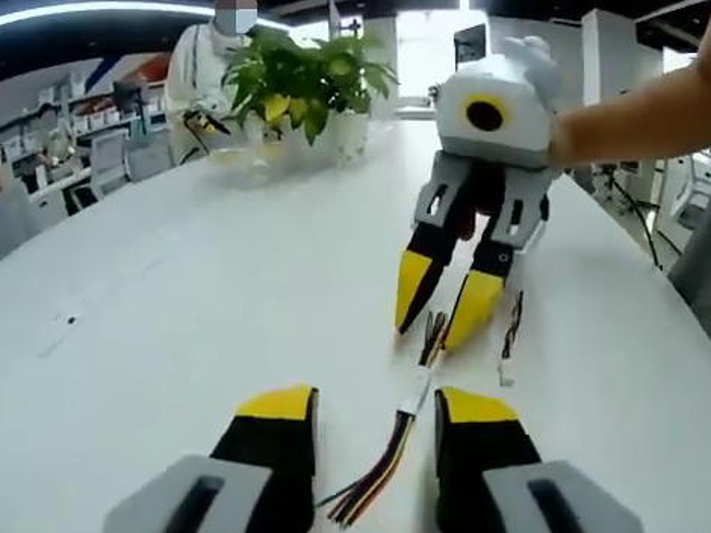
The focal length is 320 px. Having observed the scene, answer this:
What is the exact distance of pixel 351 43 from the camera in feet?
1.724

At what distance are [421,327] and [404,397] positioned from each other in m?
0.061

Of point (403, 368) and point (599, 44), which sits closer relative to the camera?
point (403, 368)

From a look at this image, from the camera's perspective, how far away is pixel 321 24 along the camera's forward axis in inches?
175.94

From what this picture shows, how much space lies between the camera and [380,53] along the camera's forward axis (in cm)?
58.0

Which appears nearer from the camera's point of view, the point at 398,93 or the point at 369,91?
the point at 369,91

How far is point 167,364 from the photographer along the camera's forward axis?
0.194m

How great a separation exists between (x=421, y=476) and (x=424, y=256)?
0.405 ft

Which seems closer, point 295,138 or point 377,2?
point 295,138

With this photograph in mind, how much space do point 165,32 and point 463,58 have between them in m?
4.711

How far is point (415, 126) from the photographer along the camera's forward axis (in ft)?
4.317

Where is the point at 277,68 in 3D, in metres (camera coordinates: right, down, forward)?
(-0.156, -0.369, 0.512)

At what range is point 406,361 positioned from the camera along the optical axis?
0.191m

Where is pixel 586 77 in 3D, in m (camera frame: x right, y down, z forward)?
(3.601, -2.917, 3.388)

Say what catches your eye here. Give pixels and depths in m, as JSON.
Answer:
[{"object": "tabletop", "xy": [171, 274], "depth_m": 0.306}]

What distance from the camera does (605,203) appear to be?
2.521 meters

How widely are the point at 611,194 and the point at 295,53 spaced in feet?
11.294

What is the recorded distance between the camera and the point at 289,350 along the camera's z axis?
0.679ft
